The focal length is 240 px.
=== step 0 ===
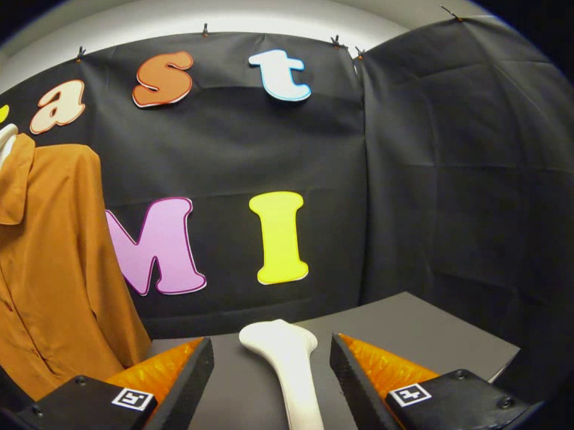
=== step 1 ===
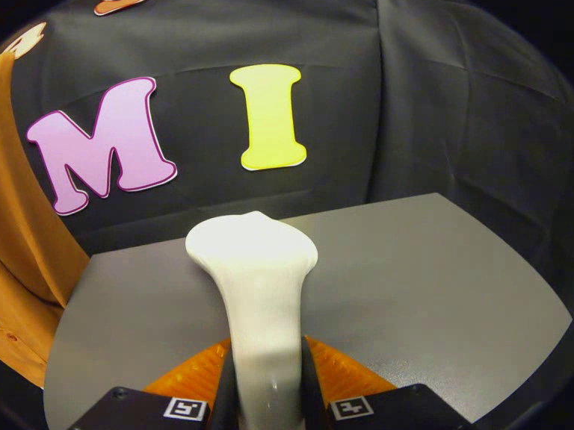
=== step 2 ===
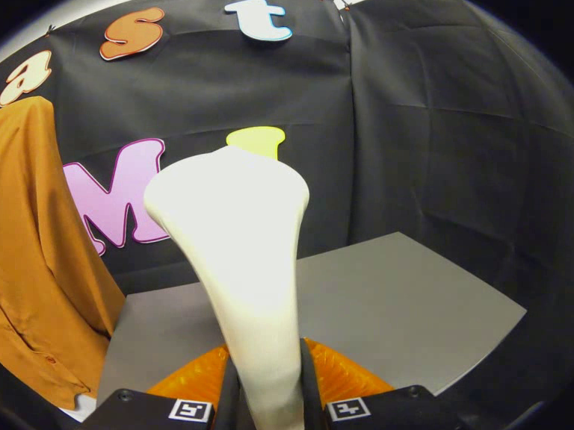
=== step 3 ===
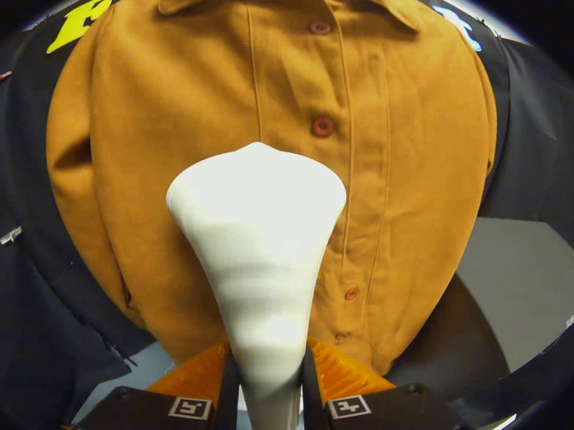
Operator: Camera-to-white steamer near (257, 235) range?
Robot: 103 mm
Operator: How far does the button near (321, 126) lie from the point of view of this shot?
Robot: 160 mm
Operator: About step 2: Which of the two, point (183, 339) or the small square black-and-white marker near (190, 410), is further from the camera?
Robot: point (183, 339)
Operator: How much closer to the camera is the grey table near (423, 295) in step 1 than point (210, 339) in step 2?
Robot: 67 mm
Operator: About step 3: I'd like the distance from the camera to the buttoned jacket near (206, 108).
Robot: 143 mm
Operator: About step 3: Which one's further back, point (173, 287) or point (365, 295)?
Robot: point (365, 295)
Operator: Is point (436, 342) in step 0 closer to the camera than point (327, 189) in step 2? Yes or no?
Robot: yes
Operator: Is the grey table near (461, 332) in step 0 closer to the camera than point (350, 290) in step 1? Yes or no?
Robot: no
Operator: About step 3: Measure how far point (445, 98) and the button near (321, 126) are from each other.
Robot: 123 mm
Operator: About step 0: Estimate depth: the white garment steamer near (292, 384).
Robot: 200 mm
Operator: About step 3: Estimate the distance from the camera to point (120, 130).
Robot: 132 mm
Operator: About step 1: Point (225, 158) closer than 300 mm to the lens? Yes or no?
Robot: no
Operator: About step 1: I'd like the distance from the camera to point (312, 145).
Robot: 668 mm
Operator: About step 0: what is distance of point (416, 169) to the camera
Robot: 779 mm
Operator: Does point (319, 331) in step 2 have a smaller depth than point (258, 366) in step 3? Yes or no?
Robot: no
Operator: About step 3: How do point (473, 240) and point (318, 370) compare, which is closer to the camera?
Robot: point (318, 370)
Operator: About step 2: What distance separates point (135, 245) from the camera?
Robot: 608 mm
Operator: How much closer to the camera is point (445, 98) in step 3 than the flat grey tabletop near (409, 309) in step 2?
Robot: 95 mm
